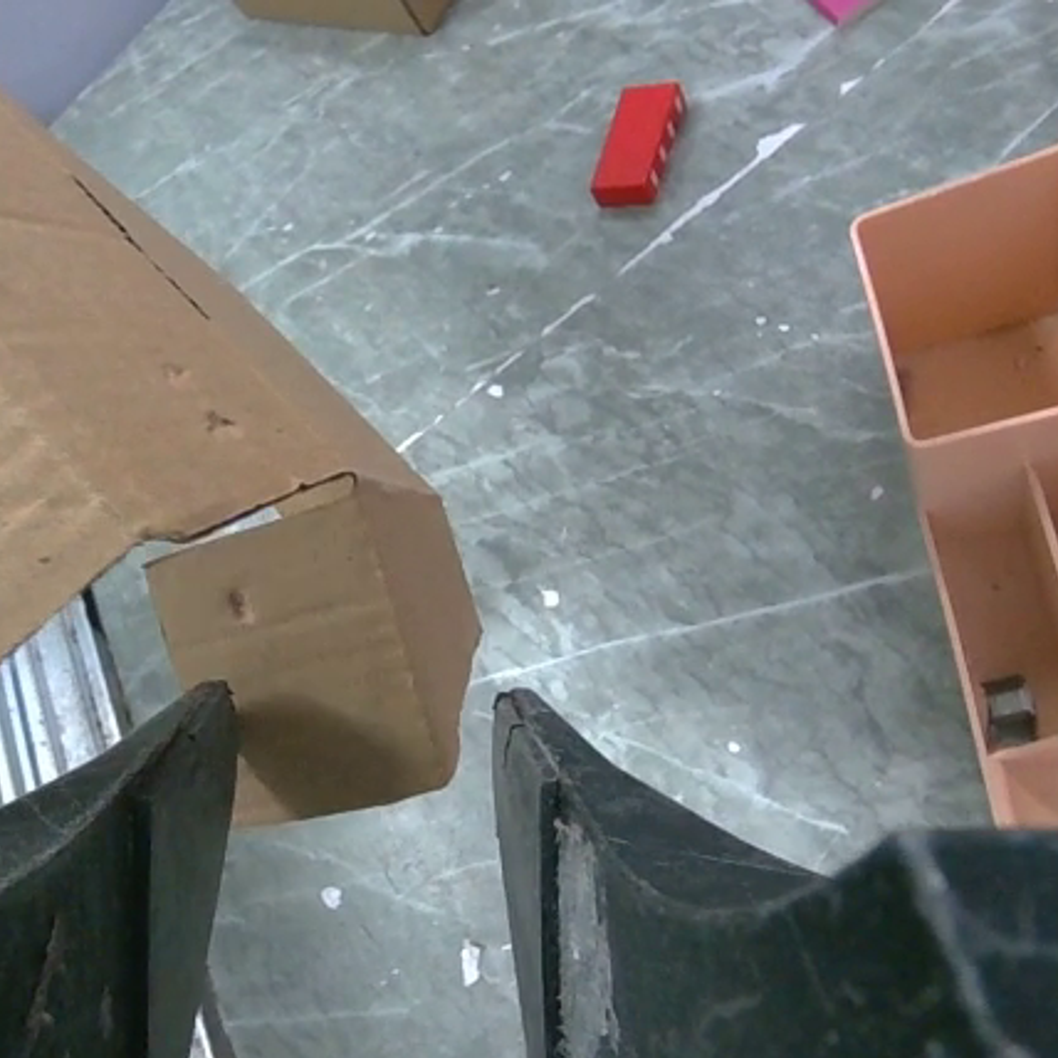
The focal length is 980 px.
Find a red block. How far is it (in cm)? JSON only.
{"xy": [648, 112], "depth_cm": 45.5}
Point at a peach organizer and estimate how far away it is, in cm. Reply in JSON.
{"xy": [1022, 278], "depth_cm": 32.8}
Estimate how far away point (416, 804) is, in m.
0.41
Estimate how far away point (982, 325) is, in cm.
35.1
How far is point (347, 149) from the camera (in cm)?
57.9
